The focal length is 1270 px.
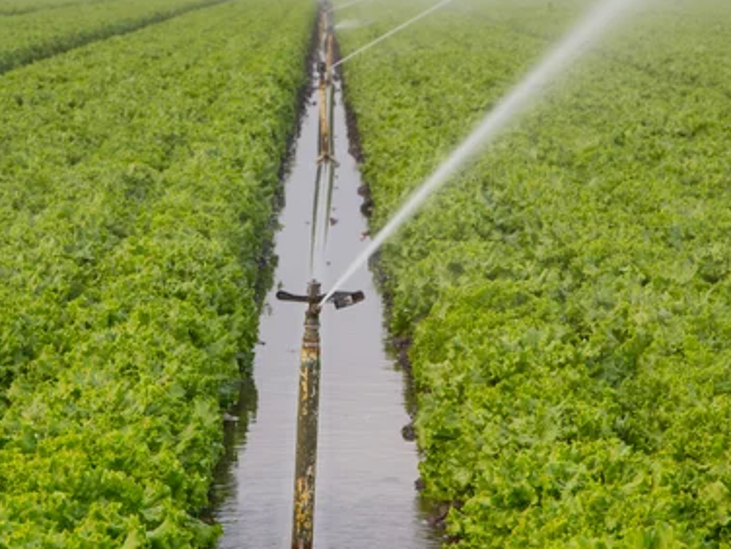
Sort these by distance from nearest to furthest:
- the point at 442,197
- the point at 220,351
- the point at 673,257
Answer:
the point at 220,351
the point at 673,257
the point at 442,197

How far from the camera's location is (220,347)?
50.6 feet

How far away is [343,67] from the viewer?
55284mm

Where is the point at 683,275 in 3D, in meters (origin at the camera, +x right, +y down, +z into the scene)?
(4.21, 0.01, 17.05)

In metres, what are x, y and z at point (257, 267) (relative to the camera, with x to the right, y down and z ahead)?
(-1.95, -0.12, 22.89)

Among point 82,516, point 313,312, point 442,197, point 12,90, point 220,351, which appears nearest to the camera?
point 82,516

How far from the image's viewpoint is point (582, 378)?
13.6 meters

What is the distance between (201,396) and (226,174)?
1080 centimetres

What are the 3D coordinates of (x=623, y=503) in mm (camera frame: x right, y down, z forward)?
(2064, 1832, 10346)

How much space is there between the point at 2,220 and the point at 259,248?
5.06 m

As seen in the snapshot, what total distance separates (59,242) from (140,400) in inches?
258

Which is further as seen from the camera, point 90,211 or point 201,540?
point 90,211

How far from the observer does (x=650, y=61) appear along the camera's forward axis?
54603 mm

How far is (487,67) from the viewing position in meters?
47.5

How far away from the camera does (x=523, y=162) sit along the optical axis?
26.1 metres

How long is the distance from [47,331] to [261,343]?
6.21m

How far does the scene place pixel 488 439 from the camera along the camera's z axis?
1242cm

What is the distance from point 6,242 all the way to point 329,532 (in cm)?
772

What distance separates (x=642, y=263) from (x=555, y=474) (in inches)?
288

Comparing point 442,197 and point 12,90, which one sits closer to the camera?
point 442,197

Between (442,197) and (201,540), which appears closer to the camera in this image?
(201,540)

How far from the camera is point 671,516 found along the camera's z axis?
405 inches

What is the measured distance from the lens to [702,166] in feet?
84.7
